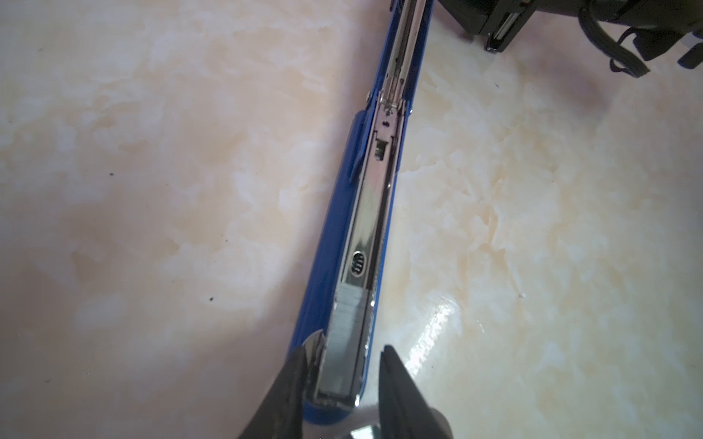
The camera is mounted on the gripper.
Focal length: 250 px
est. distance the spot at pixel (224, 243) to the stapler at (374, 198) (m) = 0.075
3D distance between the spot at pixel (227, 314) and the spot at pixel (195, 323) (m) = 0.013
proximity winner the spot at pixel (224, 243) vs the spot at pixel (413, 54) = spot at pixel (224, 243)
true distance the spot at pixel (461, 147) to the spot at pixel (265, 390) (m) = 0.179
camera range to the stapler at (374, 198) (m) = 0.120
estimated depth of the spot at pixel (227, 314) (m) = 0.111
